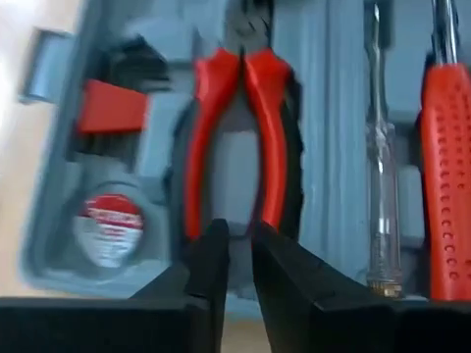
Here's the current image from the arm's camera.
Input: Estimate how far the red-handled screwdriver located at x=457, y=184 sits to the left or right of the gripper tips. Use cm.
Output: 9.7 to the right
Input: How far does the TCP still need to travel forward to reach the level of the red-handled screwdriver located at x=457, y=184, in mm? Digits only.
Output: 31
